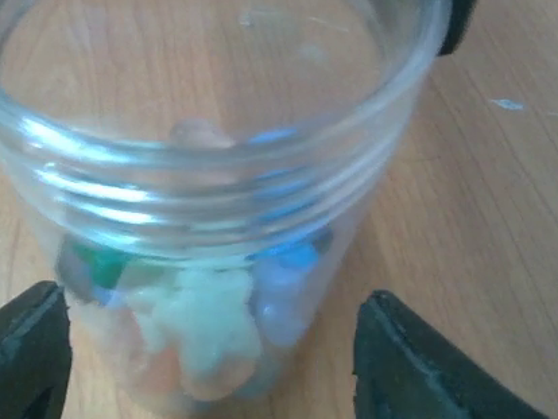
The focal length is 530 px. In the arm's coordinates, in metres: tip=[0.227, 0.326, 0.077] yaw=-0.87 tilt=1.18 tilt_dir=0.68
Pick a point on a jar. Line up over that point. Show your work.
Jar: pixel (183, 173)
Spot straight below the gripper: (204, 412)
Gap right in the image ≈ -0.006 m
Gap up in the image ≈ -0.007 m (as if seen from straight overhead; perspective puts the point's pixel above the landing spot)
Image right, in the arm's axes = (cos(yaw), sin(yaw)) = (cos(-0.87), sin(-0.87)) = (0.645, -0.764)
Image up, in the arm's axes = (-sin(yaw), cos(yaw)) = (0.764, 0.645)
Move = gap right × image right + gap up × image up = -0.006 × (0.645, -0.764) + (-0.007) × (0.764, 0.645) = (-0.009, 0.000) m
Target = tip + move = (0.227, 0.326) + (-0.009, 0.000) = (0.218, 0.326) m
Distance to move = √((-0.009)² + 0.000²) = 0.009 m
Lined up before moving (within 0.02 m)? 0.009 < 0.02, so yes
